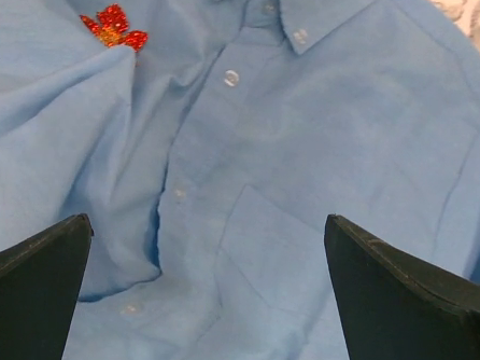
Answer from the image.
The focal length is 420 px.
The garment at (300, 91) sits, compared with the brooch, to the right in the photo.
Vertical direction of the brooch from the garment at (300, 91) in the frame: up
